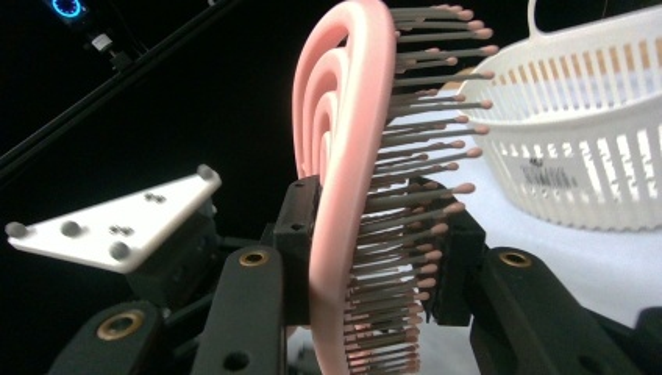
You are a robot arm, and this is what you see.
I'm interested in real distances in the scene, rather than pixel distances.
Based on this photo, what's the distance between the spot at column 233, row 116 and the spot at column 275, row 63? Answer: The distance is about 214 millimetres.
Based on this photo, what's the distance between the spot at column 626, row 216 and the spot at column 78, row 183? Answer: The distance is about 1063 millimetres.
Based on this photo, what's the distance between the spot at column 626, row 286 and the spot at column 50, row 49? Answer: The distance is about 1111 millimetres.
Of the spot at column 233, row 116 and the spot at column 78, row 183, which one is farther from the camera? Answer: The spot at column 233, row 116, by depth.
distance camera the spot at column 206, row 144 Answer: Depth: 1000 millimetres.
Farther one, the spot at column 275, row 63 or the spot at column 626, row 216? Answer: The spot at column 275, row 63 is further away.
